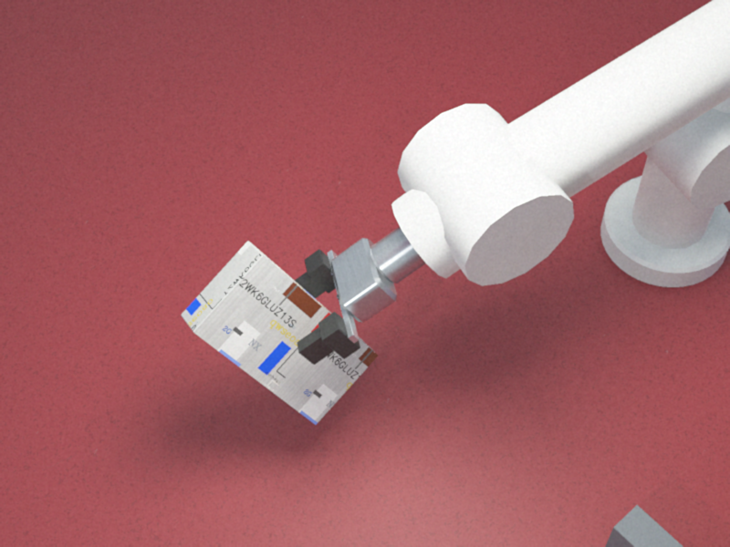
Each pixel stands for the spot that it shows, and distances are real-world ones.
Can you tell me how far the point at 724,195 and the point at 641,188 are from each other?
10.1 centimetres

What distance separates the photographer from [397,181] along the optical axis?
1293mm

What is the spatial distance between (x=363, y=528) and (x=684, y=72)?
518 mm

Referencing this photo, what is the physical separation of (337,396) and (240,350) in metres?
0.121

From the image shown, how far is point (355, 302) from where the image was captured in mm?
946

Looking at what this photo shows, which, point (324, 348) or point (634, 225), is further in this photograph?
point (634, 225)

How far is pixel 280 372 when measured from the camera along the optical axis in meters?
0.995

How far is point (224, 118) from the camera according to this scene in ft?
4.465

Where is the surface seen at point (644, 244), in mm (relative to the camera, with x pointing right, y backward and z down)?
(310, -1186, -32)

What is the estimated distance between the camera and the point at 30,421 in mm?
1114

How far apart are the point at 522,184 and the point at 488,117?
0.086 meters

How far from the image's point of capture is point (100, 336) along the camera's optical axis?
1.173m

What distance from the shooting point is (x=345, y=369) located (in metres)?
1.028

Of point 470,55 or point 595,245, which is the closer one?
point 595,245

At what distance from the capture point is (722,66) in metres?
0.939

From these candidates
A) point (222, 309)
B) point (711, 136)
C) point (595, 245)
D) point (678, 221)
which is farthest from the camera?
point (595, 245)

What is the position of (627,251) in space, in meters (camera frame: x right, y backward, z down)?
(0.290, -1.182, -0.025)
